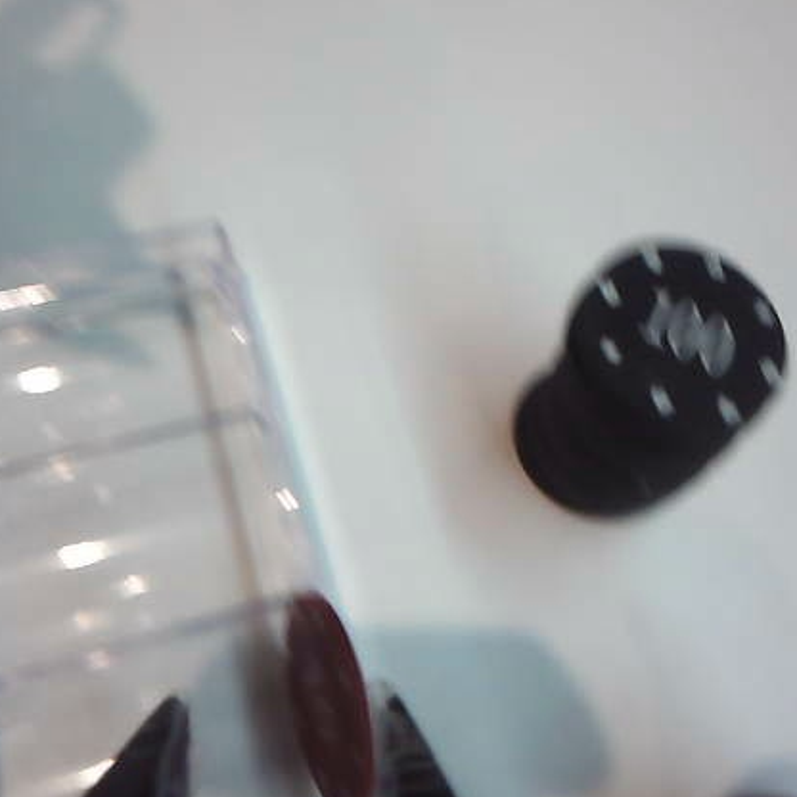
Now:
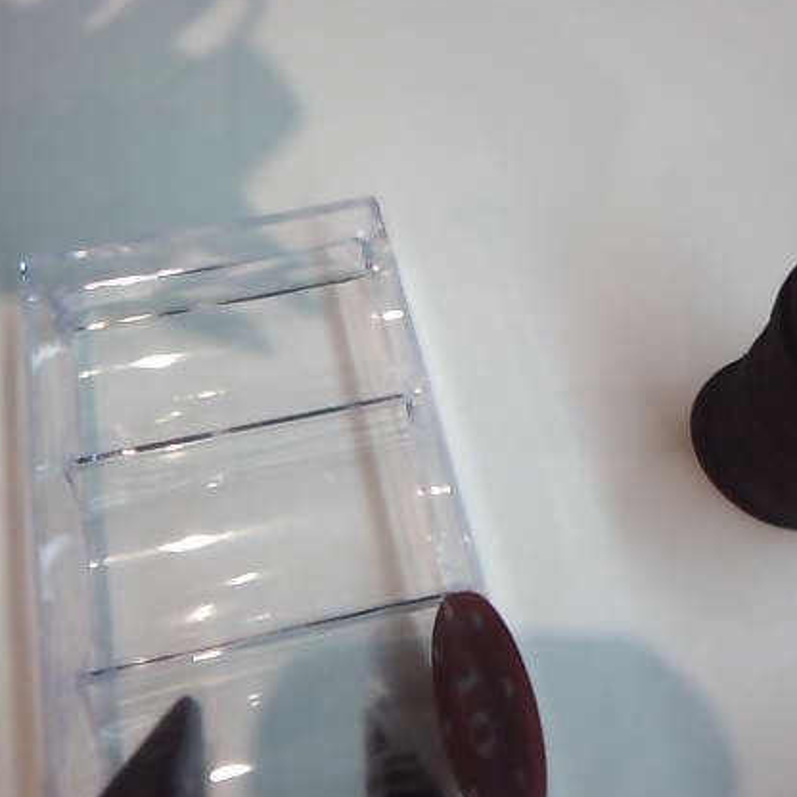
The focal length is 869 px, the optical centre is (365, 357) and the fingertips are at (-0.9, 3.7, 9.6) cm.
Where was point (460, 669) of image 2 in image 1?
[306, 664]
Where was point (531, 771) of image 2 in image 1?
[364, 753]
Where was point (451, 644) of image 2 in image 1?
[298, 641]
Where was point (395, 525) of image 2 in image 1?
[251, 532]
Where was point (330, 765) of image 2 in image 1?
[202, 759]
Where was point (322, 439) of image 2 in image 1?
[180, 451]
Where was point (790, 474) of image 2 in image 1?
[588, 472]
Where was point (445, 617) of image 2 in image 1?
[293, 617]
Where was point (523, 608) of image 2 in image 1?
[371, 603]
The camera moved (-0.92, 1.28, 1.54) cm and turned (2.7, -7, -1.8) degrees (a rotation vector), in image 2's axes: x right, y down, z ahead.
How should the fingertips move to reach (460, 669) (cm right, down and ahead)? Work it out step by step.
In image 1: (306, 664)
Lens distortion: small
Without the rotation = (306, 664) rotated by (-2.7, 7, 1.8) degrees = (402, 710)
Parallax in x = 402 - 460 = -58 px
Pixels from centre = 402 - 365 = 37 px
Depth = (focal length * move right - pixels from centre * move ahead) / parallax = (869 * (-0.92) - 37 * 1.54) / (-58) = (-799.48 - 56.98) / (-58) = -856.46 / (-58) = 14.8 cm
Right of the camera = (x - centre x) * depth / focal length = (460 - 365) * 14.8 / 869 = 1.6 cm
Down from the camera = (y - centre y) * depth / focal length = (669 - 357) * 14.8 / 869 = 5.3 cm
Offset = (right, down, depth) - fingertips = (1.6, 5.3, 14.8) - (-0.9, 3.7, 9.6) = (2.5, 1.6, 5.2) cm
Would closing now pinch that exact spot? no
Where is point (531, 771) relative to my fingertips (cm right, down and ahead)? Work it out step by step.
In image 1: (364, 753)
Lens distortion: small
Without the rotation = (364, 753) rotated by (-2.7, 7, 1.8) degrees = (458, 808)
Parallax in x = 458 - 531 = -73 px
Pixels from centre = 458 - 365 = 93 px
Depth = (focal length * move right - pixels from centre * move ahead) / parallax = (869 * (-0.92) - 93 * 1.54) / (-73) = (-799.48 - 143.22) / (-73) = -942.7 / (-73) = 12.9 cm
Right of the camera = (x - centre x) * depth / focal length = (531 - 365) * 12.9 / 869 = 2.5 cm
Down from the camera = (y - centre y) * depth / focal length = (771 - 357) * 12.9 / 869 = 6.1 cm
Offset = (right, down, depth) - fingertips = (2.5, 6.1, 12.9) - (-0.9, 3.7, 9.6) = (3.4, 2.4, 3.3) cm
Would closing now pinch that exact spot? no
